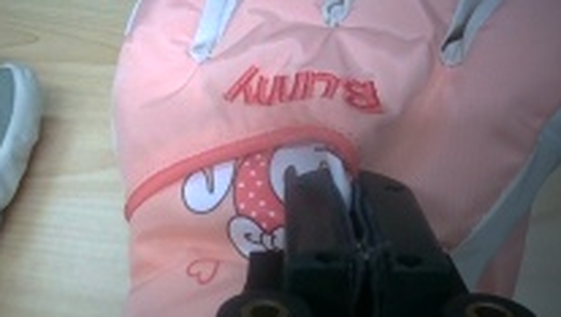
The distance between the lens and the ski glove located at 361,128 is 13.5 cm.
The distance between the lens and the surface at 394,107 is 13.6 cm.
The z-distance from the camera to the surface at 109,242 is 23.6 cm.
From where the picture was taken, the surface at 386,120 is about 13.6 cm away.
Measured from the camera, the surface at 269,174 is 13.5 cm away.
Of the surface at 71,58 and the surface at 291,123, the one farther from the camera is the surface at 71,58.
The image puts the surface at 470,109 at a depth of 13.5 cm.
